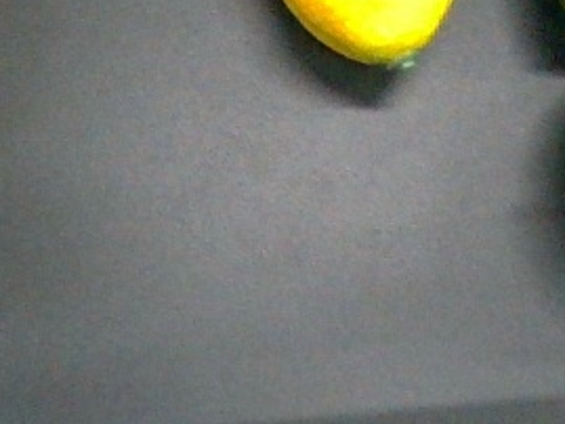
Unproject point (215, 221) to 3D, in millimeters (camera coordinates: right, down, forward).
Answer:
(-22, 3, 266)

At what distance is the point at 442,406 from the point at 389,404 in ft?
0.053

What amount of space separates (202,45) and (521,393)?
0.491 feet

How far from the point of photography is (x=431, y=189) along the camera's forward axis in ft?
0.895

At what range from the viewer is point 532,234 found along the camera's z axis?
272mm

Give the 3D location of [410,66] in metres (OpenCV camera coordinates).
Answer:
(0.041, -0.046, 0.278)

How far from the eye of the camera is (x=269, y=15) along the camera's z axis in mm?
281

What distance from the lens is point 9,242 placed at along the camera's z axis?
25.9cm

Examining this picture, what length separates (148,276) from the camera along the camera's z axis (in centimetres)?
26.1

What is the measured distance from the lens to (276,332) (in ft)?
0.852

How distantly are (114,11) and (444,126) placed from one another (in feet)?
0.374

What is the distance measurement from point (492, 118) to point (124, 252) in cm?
12.5

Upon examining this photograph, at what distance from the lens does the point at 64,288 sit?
0.845 feet

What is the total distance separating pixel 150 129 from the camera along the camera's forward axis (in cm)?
27.0

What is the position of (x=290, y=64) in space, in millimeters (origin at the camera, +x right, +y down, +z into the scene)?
(2, -48, 278)

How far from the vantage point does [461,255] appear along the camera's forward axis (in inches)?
10.60

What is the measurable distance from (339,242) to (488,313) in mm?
51

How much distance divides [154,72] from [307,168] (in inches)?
2.33
